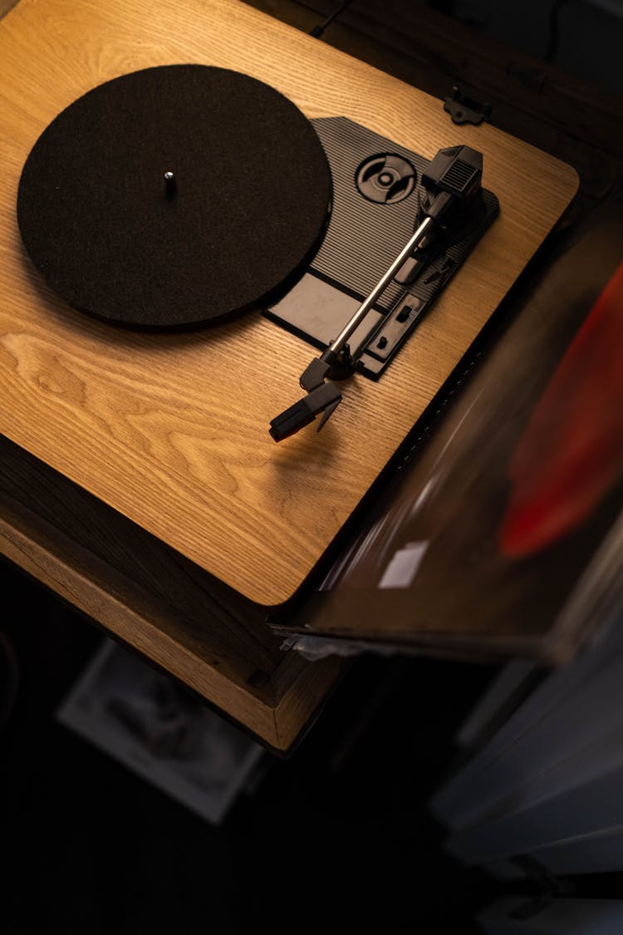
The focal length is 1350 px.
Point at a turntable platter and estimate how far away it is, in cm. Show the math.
Location: (174, 196)
Opposite edges: (21, 227), (329, 169)
Apparent size = sqrt((329 - 21)^2 + (227 - 169)^2) = 313 px
True size ≈ 19.6 cm
Distance = focal length * true size / apparent size = 1350 * 19.6 / 313 = 84.5 cm
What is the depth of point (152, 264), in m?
0.829
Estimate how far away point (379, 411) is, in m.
0.814
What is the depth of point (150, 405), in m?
0.816
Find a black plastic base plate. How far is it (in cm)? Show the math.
Location: (369, 252)
Opposite edges: (358, 369), (384, 137)
Apparent size = sqrt((384 - 358)^2 + (369 - 137)^2) = 233 px
True size ≈ 14.5 cm
Distance = focal length * true size / apparent size = 1350 * 14.5 / 233 = 84.0 cm
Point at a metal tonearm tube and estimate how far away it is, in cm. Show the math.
Location: (443, 194)
Opposite edges: (282, 440), (472, 149)
Apparent size = sqrt((472 - 282)^2 + (440 - 149)^2) = 348 px
True size ≈ 20.9 cm
Distance = focal length * true size / apparent size = 1350 * 20.9 / 348 = 81.1 cm
